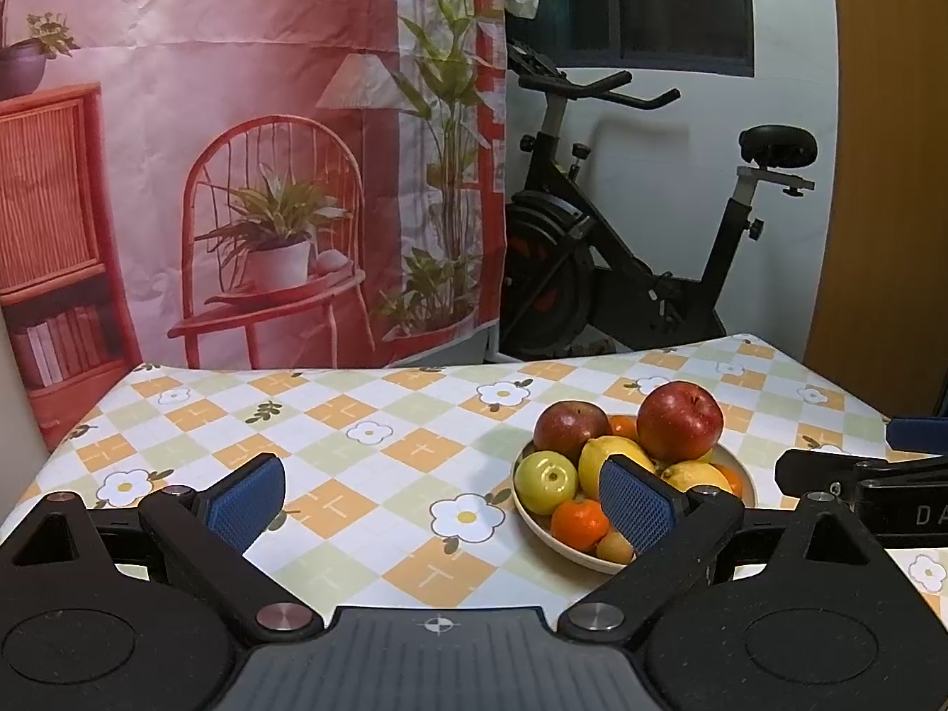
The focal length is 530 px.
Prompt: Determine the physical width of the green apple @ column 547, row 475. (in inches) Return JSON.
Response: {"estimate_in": 1.8}

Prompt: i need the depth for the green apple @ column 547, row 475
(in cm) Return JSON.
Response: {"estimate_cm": 36.0}

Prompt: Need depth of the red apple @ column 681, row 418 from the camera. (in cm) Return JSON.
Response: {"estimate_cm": 33.5}

